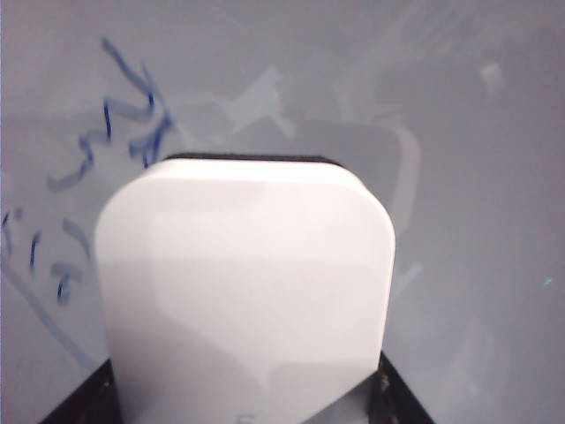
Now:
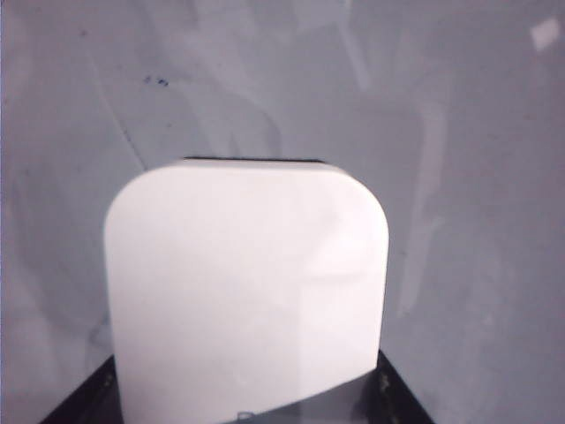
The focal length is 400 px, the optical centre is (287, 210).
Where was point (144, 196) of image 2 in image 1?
moved
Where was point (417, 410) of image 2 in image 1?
on the gripper
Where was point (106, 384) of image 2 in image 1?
on the gripper
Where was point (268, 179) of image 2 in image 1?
moved
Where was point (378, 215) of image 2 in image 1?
moved
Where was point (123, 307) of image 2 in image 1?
moved
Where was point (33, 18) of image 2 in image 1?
out of view
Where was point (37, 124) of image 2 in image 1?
out of view
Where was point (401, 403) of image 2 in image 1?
on the gripper
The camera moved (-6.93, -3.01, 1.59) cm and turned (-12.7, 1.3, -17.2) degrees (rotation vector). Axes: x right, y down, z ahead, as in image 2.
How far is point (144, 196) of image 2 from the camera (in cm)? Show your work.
Match in image 1: it moved, so can't triangulate
Depth ≈ 8.3 cm
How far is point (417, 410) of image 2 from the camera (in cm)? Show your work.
Match in image 1: it moves with the camera, so can't triangulate
Depth ≈ 8.0 cm
